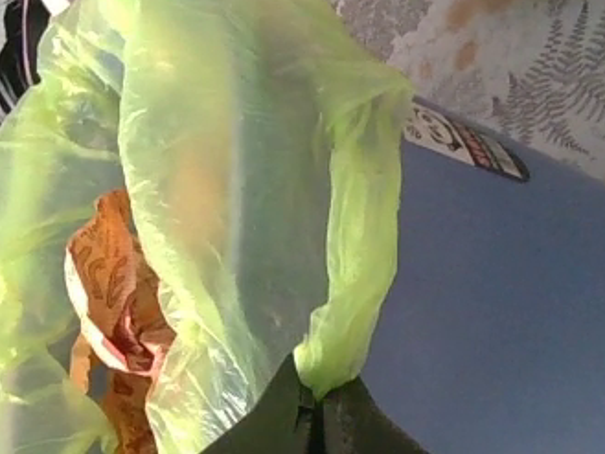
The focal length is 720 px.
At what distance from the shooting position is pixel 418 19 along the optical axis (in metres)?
0.60

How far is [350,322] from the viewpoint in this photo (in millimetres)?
124

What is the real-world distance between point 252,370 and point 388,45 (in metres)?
0.52

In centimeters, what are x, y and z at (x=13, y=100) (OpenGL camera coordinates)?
(-35.4, 15.5, -89.2)

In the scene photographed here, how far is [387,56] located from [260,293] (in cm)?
50.6

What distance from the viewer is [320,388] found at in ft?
0.38

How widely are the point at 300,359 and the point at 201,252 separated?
4.5 centimetres

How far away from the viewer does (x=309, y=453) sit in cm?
9.1

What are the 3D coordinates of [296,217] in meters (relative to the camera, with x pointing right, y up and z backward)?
(-0.001, 0.002, -0.158)

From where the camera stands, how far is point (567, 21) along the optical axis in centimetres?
45.8

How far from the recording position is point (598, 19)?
17.19 inches

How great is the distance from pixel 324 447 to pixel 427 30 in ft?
1.75

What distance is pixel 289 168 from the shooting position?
6.31 inches

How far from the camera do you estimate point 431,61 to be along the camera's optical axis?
571 mm

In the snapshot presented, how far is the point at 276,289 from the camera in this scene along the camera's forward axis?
0.15 meters

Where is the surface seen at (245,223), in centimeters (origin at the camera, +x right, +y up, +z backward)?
(-1.2, 0.1, -15.8)
